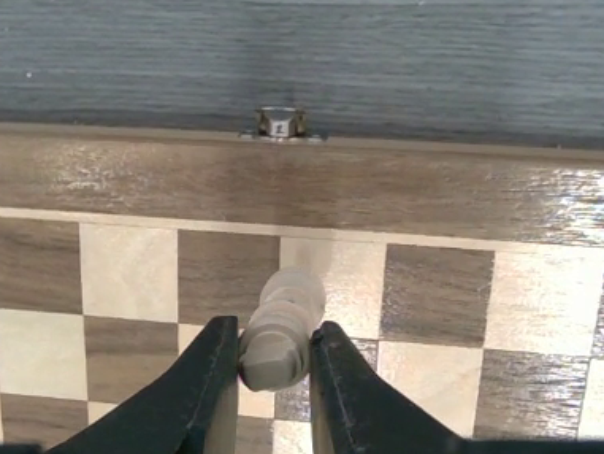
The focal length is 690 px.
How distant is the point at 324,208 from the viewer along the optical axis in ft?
0.644

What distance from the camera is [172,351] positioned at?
8.33 inches

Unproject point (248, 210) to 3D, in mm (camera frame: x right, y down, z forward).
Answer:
(-16, -5, 199)

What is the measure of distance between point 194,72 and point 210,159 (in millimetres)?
36

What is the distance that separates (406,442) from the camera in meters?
0.079

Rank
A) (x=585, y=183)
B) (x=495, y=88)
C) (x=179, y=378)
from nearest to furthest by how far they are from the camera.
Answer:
(x=179, y=378) < (x=585, y=183) < (x=495, y=88)

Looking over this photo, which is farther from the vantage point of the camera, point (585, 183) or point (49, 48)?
point (49, 48)

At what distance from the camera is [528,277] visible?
0.195 metres

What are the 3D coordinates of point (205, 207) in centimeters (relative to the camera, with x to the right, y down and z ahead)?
(-2.8, -0.6, 20.0)

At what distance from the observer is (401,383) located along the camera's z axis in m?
0.207

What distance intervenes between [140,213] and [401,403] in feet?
0.418

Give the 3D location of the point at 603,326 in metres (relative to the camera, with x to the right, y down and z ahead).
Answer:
(0.086, 0.028, 0.196)

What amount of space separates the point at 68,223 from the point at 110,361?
0.150ft

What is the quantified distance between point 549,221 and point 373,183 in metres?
0.050

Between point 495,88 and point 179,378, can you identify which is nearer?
point 179,378

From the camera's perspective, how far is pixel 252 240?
0.200 m

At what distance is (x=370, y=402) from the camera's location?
0.314ft

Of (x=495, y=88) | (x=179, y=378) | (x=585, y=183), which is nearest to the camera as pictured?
(x=179, y=378)

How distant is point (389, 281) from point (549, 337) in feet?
0.161

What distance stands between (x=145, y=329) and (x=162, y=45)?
8.8 cm

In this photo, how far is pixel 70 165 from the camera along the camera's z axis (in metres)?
0.201

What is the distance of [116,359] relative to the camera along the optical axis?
214 mm

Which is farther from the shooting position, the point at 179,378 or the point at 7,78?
the point at 7,78
